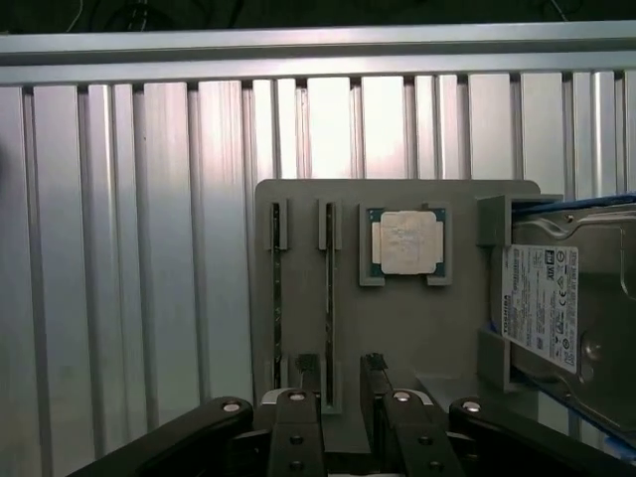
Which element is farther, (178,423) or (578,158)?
(578,158)

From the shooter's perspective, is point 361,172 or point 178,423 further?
point 361,172

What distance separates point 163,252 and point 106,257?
1.64 inches

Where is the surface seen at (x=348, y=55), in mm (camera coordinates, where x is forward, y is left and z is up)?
(286, -23, 138)

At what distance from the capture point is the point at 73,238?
0.283 m

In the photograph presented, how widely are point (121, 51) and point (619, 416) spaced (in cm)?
36.3

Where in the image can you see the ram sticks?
(328, 297)

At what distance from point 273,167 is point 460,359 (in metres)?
0.194

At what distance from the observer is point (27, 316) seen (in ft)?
0.929

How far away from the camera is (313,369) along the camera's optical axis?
133 mm

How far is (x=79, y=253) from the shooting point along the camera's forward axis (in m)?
0.283

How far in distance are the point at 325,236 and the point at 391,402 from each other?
0.529 ft

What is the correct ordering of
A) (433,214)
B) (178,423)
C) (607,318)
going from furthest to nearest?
(433,214) > (607,318) > (178,423)

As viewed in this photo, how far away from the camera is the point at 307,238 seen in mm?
279

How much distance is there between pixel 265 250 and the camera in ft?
0.917

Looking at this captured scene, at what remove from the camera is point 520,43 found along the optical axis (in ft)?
0.946

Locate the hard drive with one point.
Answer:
(566, 297)

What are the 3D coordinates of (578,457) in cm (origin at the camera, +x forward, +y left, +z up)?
(7.8, -5.2, -4.3)

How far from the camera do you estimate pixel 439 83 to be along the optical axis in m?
0.288
